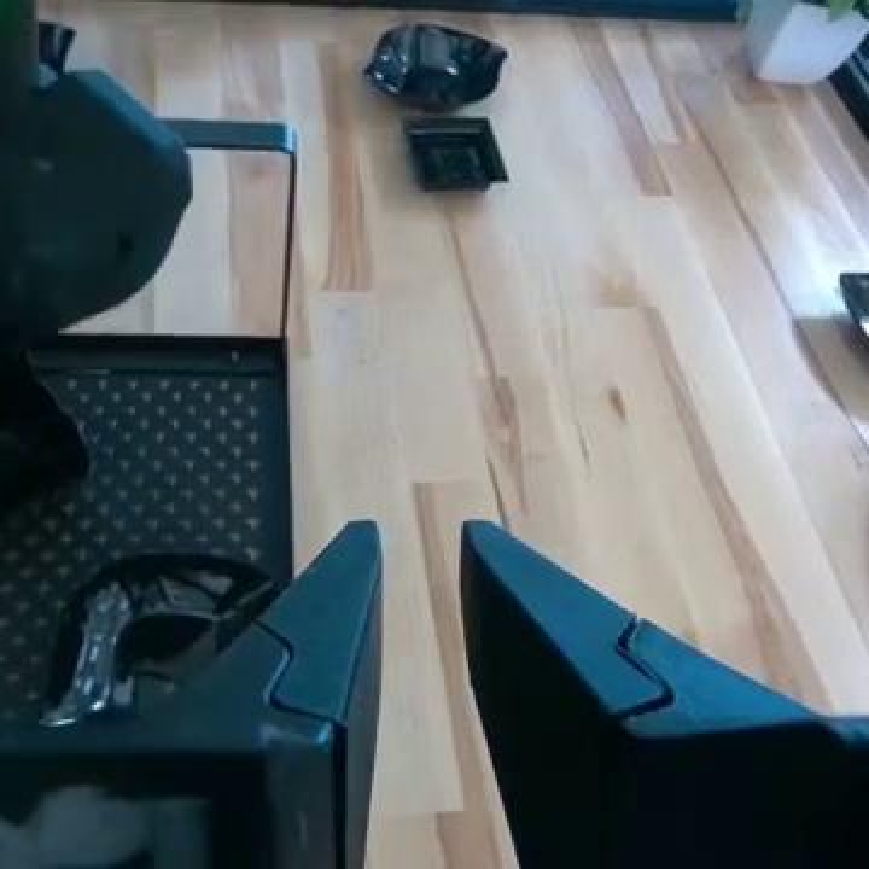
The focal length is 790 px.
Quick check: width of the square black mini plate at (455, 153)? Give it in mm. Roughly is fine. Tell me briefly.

Maybe 60 mm.

